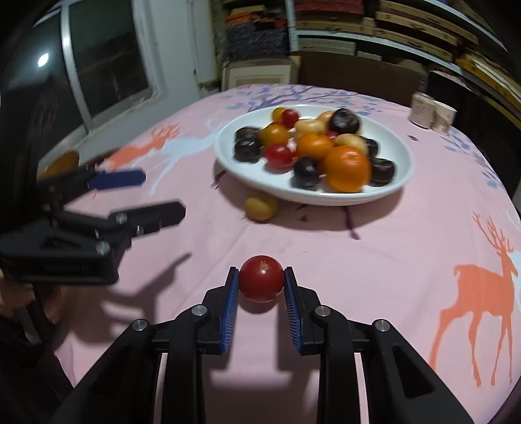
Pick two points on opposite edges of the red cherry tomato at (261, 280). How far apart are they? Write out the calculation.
Actual size ~ 2.8 cm
Edge pixels: (261, 255), (261, 302)
Size in pixels = 302 - 255 = 47 px
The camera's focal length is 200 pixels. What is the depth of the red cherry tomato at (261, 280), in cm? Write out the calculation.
Distance = focal length * actual size / size in pixels = 200 * 2.8 / 47 = 11.9 cm
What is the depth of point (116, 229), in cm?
8.1
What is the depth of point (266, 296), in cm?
11.1
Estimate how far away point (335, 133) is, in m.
0.230
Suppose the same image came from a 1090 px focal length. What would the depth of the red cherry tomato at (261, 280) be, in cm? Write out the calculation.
Distance = focal length * actual size / size in pixels = 1090 * 2.8 / 47 = 64.9 cm
